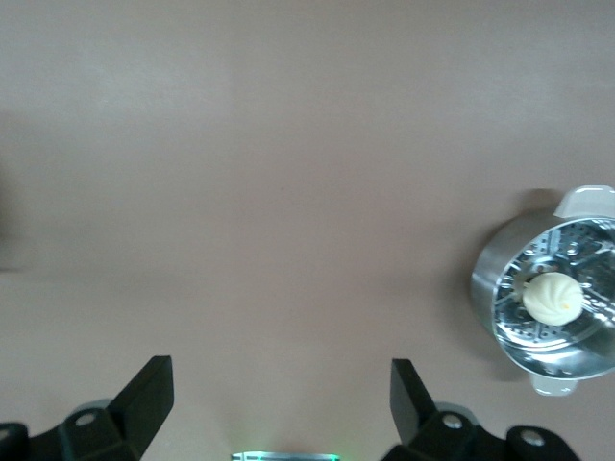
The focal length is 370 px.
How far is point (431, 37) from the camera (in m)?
0.492
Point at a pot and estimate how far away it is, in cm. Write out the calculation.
Position in the image: (569, 240)
Opposite edges: (542, 210), (542, 394)
Span in the image = 394 − 210 = 184 px
Actual span ≈ 27.4 cm
Depth = focal length × actual span / span in the image = 370 × 27.4 / 184 = 55.1 cm
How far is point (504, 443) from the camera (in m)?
0.100
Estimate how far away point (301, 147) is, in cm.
53.2
